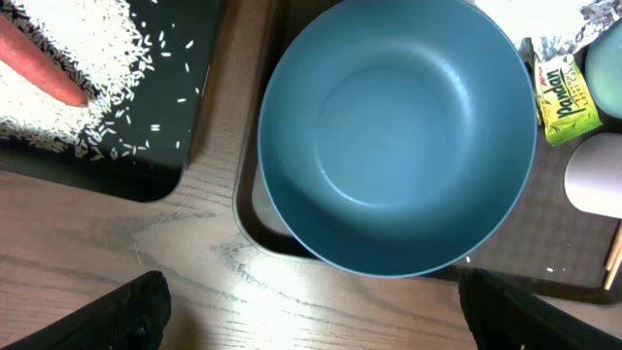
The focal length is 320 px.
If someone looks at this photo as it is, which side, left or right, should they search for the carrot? Left
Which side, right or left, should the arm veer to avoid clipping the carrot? Right
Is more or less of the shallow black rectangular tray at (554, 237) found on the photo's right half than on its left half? More
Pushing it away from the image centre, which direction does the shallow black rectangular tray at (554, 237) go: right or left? Right
